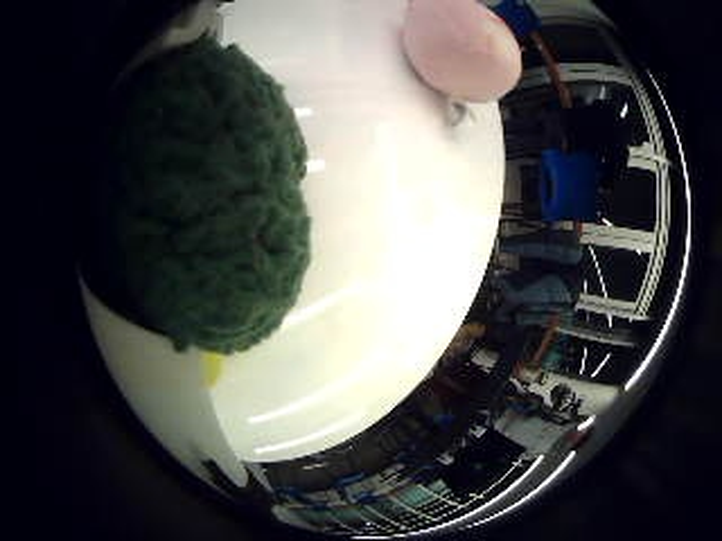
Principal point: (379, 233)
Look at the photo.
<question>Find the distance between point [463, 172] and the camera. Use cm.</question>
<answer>Somewhere near 17.0 cm.</answer>
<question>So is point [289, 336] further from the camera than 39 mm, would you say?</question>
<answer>Yes.</answer>
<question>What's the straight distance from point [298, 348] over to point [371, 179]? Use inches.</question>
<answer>About 4.8 in.</answer>
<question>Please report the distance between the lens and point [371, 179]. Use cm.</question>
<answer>Point [371, 179] sits about 10.8 cm away.</answer>
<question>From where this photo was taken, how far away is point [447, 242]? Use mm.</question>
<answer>About 163 mm.</answer>
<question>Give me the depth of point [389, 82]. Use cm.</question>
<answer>Approximately 10.7 cm.</answer>
